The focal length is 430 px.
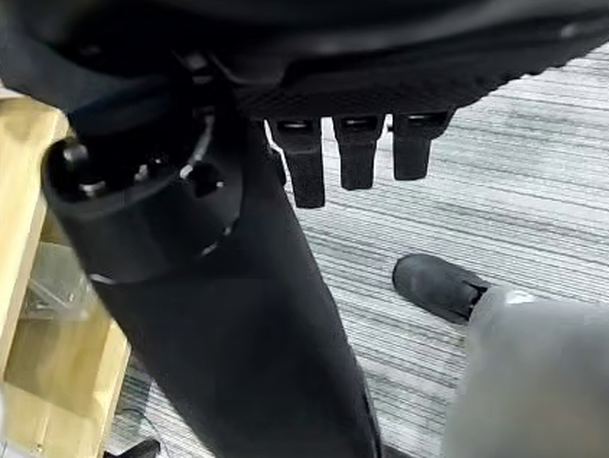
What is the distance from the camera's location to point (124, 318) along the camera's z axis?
0.275 feet

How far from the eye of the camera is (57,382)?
60.3cm

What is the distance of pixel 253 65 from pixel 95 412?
2.119 ft

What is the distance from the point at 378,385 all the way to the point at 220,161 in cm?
56.5

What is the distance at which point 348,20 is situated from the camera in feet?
0.17

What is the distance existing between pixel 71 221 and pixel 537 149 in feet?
1.93

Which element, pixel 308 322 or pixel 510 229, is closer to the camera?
pixel 308 322

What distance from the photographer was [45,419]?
0.60m

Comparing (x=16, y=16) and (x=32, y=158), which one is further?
(x=32, y=158)

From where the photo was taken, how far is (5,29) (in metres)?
0.06

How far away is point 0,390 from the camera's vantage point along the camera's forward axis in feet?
1.29

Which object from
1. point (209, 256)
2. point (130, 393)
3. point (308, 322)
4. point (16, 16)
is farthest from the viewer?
point (130, 393)

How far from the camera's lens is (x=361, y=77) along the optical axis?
0.216 feet

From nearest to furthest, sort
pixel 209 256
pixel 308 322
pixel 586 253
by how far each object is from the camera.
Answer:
1. pixel 209 256
2. pixel 308 322
3. pixel 586 253

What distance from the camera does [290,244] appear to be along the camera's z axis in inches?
3.68

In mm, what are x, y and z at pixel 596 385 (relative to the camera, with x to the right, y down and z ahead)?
(114, 60, 171)

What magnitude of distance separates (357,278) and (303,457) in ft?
1.59

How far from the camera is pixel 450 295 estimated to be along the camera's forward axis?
0.54 metres

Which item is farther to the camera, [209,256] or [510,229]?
[510,229]

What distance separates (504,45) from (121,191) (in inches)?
2.41

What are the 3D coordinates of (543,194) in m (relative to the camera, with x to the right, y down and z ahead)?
(0.296, -0.044, 0.541)

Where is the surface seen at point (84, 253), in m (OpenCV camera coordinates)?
(-0.038, 0.004, 0.076)

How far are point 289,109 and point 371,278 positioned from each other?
53.3 cm
